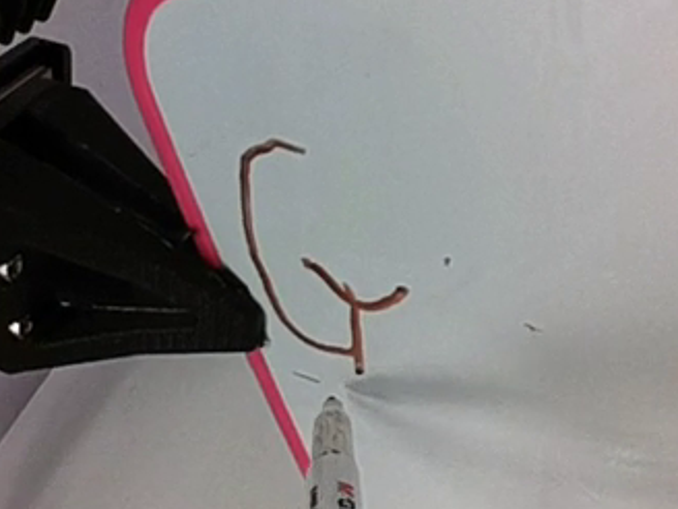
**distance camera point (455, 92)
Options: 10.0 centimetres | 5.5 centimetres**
10.0 centimetres

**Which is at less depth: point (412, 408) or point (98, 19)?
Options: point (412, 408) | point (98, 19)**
point (412, 408)

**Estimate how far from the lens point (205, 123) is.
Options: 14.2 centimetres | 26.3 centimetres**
14.2 centimetres

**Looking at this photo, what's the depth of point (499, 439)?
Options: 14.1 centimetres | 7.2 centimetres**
14.1 centimetres

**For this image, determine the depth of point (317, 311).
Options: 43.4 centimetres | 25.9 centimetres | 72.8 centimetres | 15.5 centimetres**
15.5 centimetres

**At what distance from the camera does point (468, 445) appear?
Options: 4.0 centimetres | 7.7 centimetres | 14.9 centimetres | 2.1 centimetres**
14.9 centimetres

